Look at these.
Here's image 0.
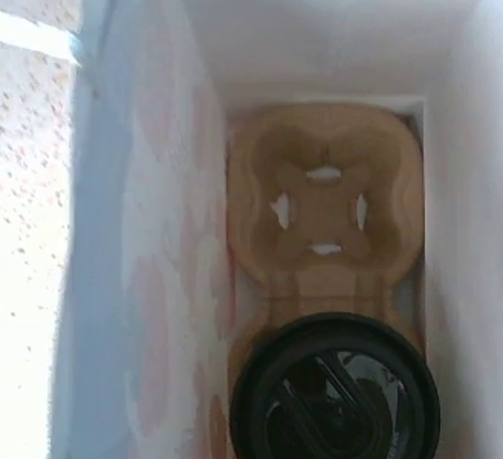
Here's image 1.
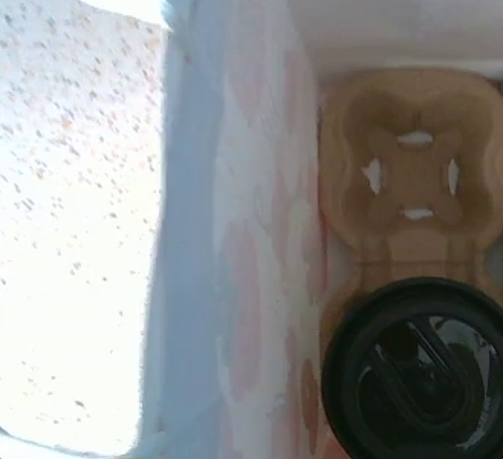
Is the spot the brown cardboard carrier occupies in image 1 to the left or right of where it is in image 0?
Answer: right
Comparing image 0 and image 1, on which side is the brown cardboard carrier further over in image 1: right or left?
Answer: right
